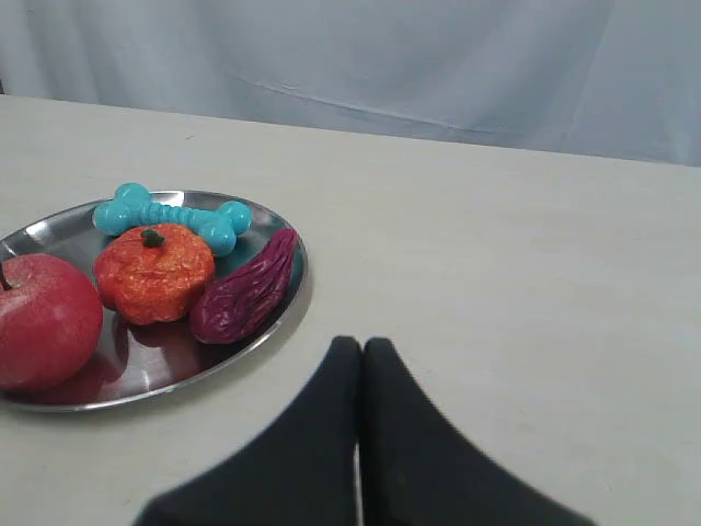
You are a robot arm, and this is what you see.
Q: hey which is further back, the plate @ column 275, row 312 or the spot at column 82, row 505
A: the plate @ column 275, row 312
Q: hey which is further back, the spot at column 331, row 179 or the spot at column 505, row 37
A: the spot at column 505, row 37
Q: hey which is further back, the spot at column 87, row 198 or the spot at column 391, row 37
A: the spot at column 391, row 37
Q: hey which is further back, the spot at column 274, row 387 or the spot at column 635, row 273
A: the spot at column 635, row 273
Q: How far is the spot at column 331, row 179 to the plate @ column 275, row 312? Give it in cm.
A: 23.7 cm
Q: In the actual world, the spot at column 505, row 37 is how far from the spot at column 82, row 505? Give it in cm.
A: 94.6 cm
